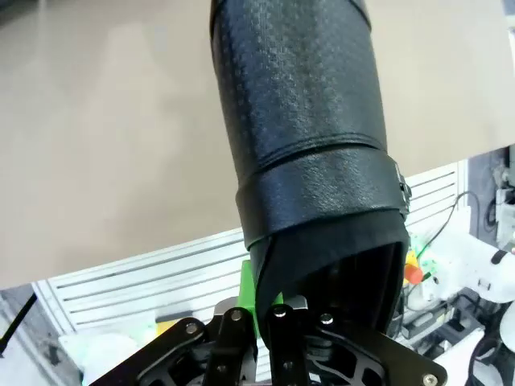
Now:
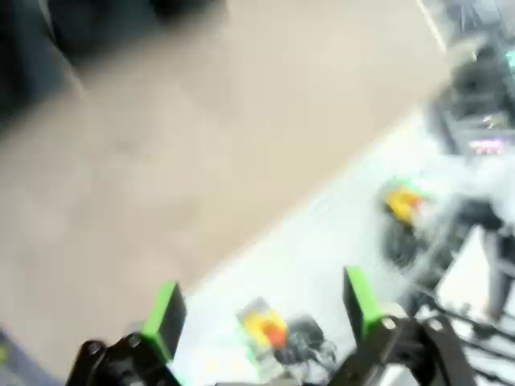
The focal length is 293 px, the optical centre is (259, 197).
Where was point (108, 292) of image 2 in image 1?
[7, 226]
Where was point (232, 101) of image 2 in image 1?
[199, 66]
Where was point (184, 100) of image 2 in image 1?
[141, 50]
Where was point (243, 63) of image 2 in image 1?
hidden
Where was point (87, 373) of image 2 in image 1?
on the gripper
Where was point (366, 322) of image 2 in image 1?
on the gripper
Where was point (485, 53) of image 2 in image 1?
out of view
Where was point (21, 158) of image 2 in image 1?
out of view
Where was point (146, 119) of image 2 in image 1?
[93, 59]
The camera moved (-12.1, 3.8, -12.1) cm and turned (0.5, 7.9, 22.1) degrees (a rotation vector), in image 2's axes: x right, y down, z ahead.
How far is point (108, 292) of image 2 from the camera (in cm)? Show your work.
In image 1: (7, 226)
Lens distortion: too large to triangulate
Depth by eye ≈ 36.1 cm
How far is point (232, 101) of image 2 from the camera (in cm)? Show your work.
In image 1: (199, 66)
Lens distortion: too large to triangulate
Depth by eye ≈ 41.6 cm
